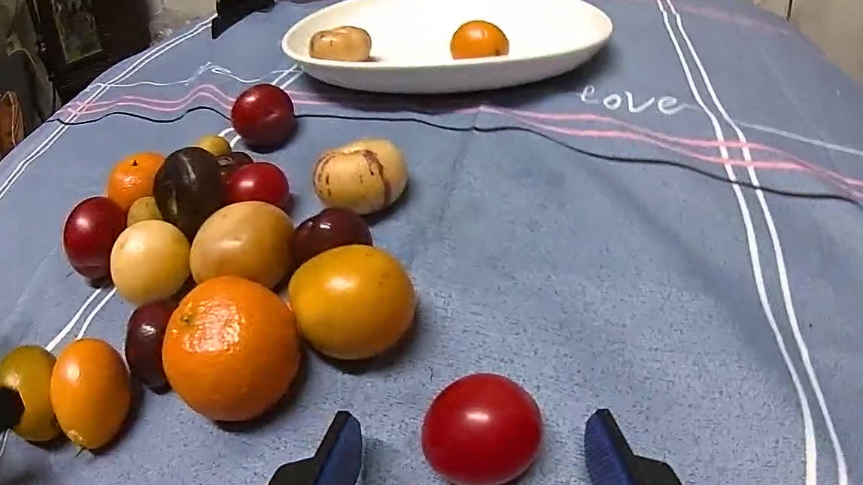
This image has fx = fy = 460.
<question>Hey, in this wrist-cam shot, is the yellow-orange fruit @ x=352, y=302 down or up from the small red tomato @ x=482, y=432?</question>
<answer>up</answer>
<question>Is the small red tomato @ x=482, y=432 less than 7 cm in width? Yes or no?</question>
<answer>yes</answer>
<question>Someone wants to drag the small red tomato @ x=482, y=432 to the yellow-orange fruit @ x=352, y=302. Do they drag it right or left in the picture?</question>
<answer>left</answer>
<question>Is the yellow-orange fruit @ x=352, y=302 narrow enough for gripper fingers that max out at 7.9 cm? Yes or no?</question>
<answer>yes</answer>
